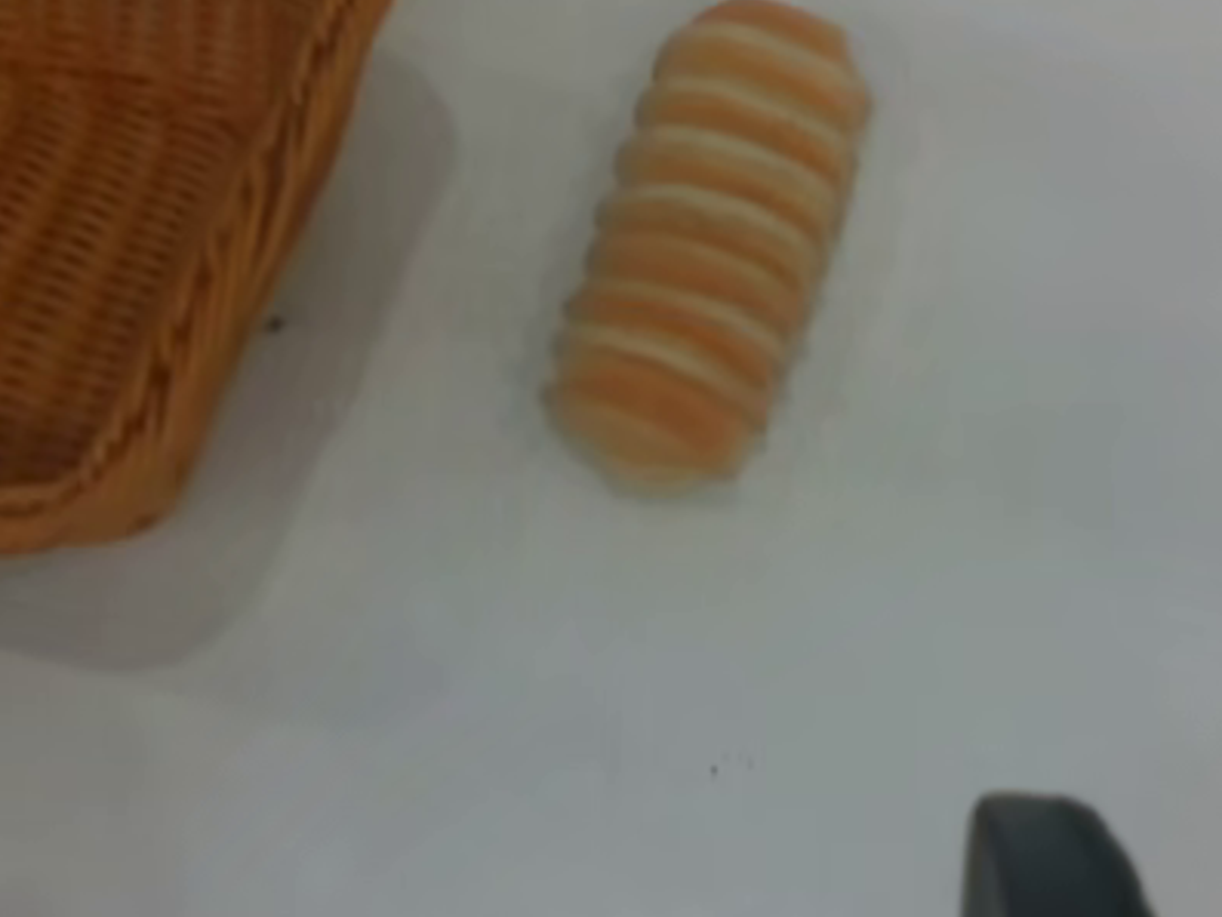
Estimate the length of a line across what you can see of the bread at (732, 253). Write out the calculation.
Physical span ≈ 6.5 cm
Edges: (599, 209), (823, 284)
Span in pixels = √((823 - 599)² + (284 - 209)²) = 236 px
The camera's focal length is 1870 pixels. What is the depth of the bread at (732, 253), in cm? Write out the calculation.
Distance = focal length · physical span / span in pixels = 1870 · 6.5 / 236 = 51.5 cm
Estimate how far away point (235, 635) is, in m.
0.50
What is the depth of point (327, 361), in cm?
53.3
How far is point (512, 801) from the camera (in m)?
0.48
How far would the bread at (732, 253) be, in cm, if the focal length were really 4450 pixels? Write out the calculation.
Distance = focal length · physical span / span in pixels = 4450 · 6.5 / 236 = 122.6 cm
